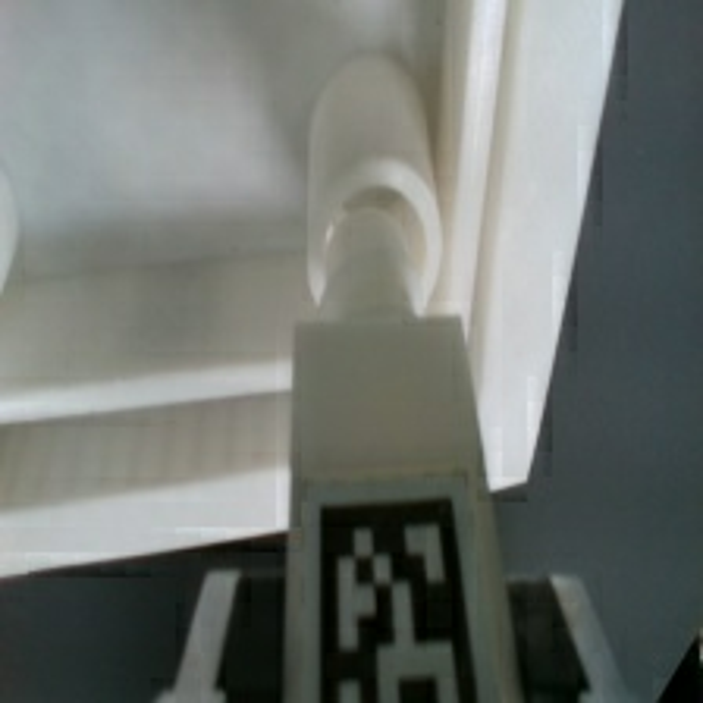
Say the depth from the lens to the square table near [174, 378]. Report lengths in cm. I'd estimate 14.0 centimetres.
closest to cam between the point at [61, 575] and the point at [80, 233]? I'd say the point at [80, 233].
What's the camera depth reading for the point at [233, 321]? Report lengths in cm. The point at [233, 321] sits about 14.7 centimetres away.
